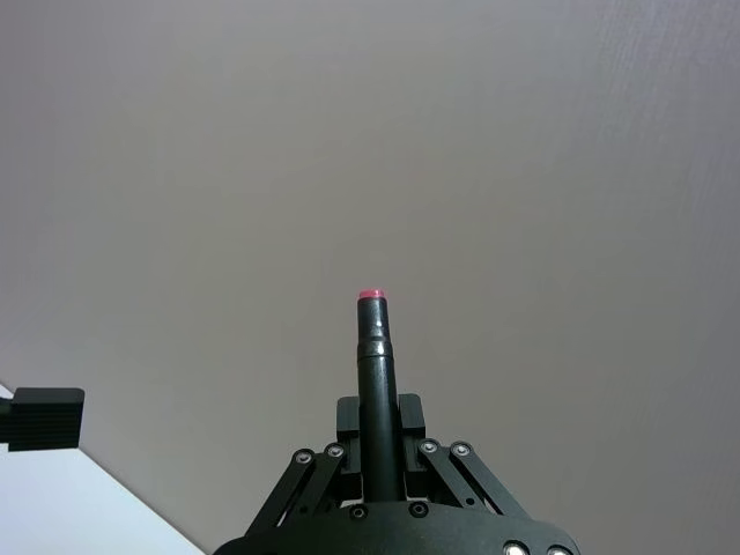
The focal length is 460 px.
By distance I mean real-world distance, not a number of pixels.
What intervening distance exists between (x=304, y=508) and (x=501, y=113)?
0.797 ft

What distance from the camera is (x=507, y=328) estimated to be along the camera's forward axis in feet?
0.859

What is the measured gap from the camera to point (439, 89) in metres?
0.293

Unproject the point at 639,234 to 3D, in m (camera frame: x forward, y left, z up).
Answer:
(0.232, -0.140, 0.023)

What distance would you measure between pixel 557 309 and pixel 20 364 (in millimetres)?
576

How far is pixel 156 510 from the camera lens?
1.241 feet

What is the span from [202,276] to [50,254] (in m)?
0.256

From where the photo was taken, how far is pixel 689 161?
22.4 cm

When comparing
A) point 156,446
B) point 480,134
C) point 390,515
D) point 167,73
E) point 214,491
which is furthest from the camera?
point 167,73

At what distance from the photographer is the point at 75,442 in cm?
14.6

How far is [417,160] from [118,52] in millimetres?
381

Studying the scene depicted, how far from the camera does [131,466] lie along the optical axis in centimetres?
41.2

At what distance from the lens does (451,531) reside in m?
0.095

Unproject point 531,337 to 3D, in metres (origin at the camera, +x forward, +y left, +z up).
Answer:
(0.255, -0.091, -0.033)

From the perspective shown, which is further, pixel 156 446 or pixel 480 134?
pixel 156 446

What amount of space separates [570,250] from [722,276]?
6.8 cm

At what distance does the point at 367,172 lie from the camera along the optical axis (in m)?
0.315

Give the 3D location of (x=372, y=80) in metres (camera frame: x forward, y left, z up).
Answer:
(0.318, -0.003, 0.139)

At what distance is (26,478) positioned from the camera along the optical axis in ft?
1.212

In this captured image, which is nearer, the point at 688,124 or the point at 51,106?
the point at 688,124

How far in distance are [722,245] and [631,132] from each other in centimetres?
7.2

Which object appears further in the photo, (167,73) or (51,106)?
(51,106)

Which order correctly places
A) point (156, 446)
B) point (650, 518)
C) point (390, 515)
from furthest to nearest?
point (156, 446), point (650, 518), point (390, 515)
